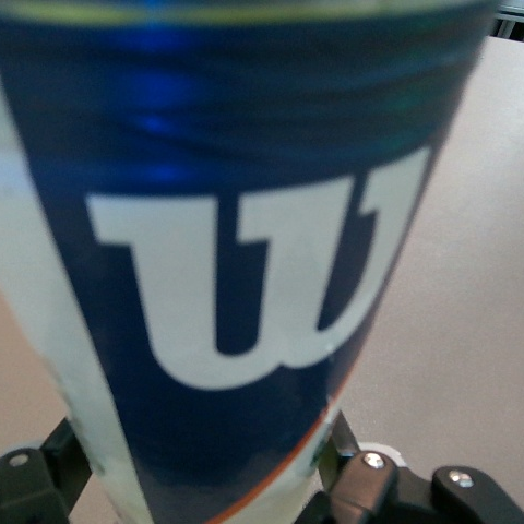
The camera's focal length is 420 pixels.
Operator: If the end effector should aim straight at the can at x=231, y=273, what in-plane move is needed?
[A] 1.0 cm to the right and 7.0 cm down [B] 1.0 cm to the right and 7.0 cm up
Robot: [B] 1.0 cm to the right and 7.0 cm up
